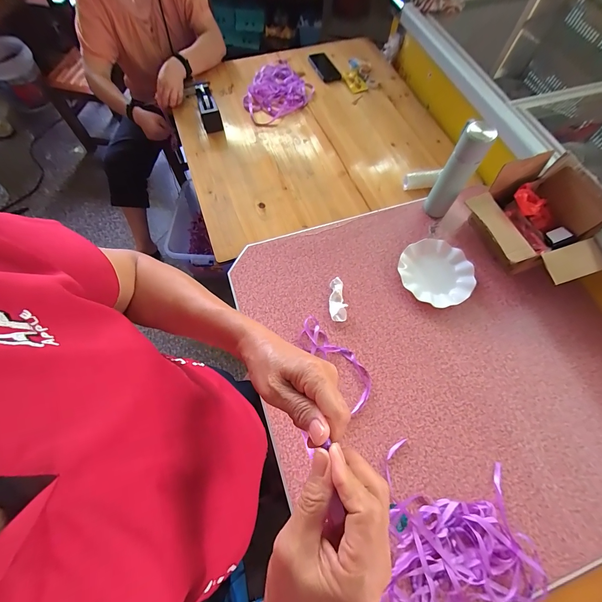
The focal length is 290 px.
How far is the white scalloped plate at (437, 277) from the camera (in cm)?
73.7
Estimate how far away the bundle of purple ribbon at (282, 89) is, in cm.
104.6
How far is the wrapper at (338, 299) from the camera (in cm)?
71.5
